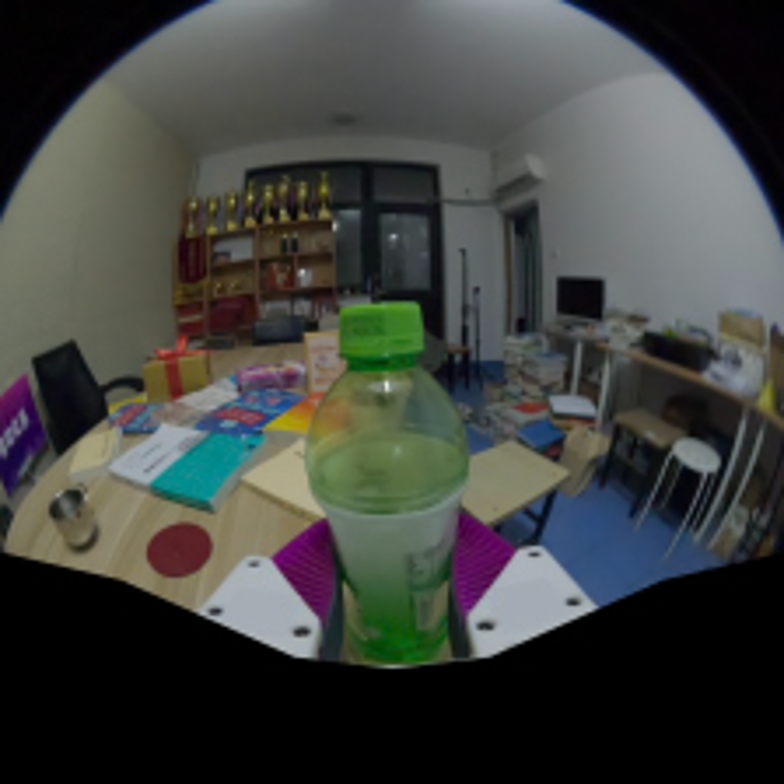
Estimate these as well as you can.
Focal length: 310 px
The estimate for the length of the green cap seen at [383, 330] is 2.4 cm.
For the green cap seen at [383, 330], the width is 1.5 cm.
